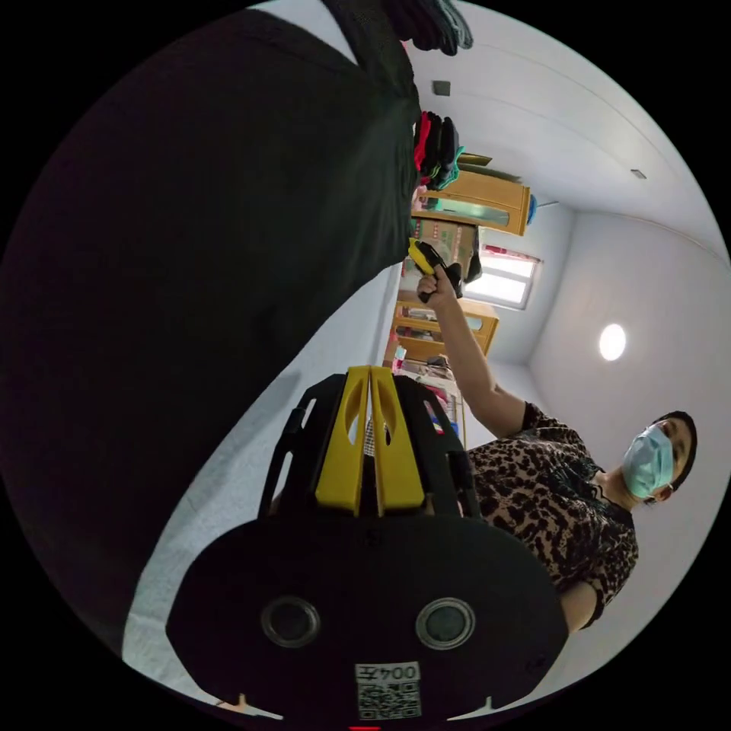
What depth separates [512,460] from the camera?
29.0cm

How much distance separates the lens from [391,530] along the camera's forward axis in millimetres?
47

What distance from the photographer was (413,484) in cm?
6.5

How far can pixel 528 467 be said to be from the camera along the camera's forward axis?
26.2cm
